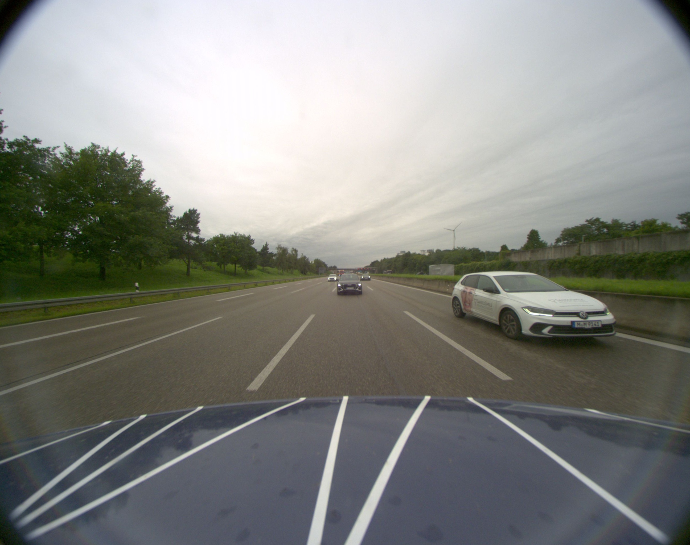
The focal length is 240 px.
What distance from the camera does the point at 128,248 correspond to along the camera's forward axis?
22.7 m

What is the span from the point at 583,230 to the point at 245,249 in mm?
75658

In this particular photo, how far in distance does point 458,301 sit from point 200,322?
9.12m

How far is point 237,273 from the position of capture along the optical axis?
57.4 metres

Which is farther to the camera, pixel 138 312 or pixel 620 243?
pixel 620 243

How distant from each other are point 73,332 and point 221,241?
150ft

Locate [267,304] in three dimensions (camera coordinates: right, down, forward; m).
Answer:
(-4.49, 1.66, 13.81)

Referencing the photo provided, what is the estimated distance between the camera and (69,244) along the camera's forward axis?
20515mm

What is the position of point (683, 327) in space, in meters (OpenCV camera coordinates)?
(6.67, 1.03, 4.79)

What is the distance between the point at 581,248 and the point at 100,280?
62646mm

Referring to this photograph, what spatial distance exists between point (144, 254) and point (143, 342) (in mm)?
22904

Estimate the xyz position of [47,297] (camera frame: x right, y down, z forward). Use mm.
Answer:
(-20685, 1570, 16777)

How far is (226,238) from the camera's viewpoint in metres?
50.8

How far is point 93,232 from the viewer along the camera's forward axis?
2045 cm

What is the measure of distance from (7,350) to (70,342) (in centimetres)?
105

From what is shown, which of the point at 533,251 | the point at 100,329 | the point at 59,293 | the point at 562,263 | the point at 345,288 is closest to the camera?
the point at 100,329

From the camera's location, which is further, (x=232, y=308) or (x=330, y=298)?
(x=330, y=298)

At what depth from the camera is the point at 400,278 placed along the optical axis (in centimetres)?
3114

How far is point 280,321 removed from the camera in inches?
343

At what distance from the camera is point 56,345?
637 centimetres

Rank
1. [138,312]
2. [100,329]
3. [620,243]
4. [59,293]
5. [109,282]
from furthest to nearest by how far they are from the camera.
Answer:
[620,243]
[109,282]
[59,293]
[138,312]
[100,329]

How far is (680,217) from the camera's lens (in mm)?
37444

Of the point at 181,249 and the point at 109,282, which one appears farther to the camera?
the point at 181,249
